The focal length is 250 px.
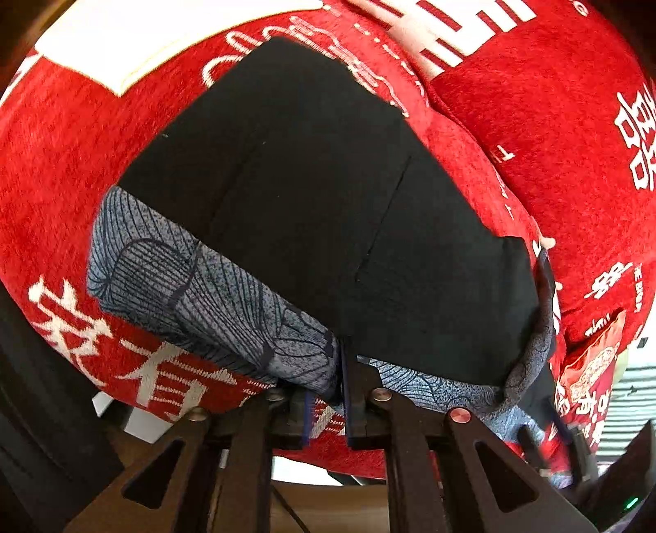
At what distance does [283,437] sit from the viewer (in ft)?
0.206

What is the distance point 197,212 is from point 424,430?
0.111 metres

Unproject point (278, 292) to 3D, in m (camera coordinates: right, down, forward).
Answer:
(-0.021, 0.005, 0.105)

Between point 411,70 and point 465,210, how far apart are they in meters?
0.282

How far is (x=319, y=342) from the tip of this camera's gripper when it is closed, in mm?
29

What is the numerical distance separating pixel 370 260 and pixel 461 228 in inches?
3.73

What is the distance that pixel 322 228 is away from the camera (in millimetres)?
115

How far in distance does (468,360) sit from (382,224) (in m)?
0.120

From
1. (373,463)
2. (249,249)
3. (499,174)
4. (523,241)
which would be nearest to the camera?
(249,249)

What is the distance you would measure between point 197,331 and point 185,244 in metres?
0.030

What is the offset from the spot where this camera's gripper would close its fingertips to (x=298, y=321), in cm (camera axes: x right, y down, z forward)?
(-1.2, -1.8, -3.0)

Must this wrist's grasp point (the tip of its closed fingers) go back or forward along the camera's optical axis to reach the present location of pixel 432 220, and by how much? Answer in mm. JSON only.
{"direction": "forward", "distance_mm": 22}

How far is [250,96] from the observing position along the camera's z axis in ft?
0.308

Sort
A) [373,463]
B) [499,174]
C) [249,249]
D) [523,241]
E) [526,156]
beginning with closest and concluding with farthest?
1. [249,249]
2. [373,463]
3. [523,241]
4. [526,156]
5. [499,174]

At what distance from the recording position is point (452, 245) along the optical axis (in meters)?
0.162

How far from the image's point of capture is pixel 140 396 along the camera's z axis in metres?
0.098

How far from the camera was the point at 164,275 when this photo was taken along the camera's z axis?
0.237 ft

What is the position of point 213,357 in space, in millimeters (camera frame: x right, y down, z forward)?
(-48, 32, 93)

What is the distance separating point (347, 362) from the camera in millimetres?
98

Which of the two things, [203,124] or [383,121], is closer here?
[203,124]

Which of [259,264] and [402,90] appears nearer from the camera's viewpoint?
[259,264]

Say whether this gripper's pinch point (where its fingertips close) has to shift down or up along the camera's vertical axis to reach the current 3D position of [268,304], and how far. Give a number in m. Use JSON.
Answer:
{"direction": "up", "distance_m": 0.025}

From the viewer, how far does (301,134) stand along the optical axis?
108mm

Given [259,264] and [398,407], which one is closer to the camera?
[398,407]

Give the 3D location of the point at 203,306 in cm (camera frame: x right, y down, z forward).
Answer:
(-4.2, 0.9, 7.7)

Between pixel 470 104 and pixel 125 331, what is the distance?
514 millimetres

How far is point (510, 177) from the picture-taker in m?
0.373
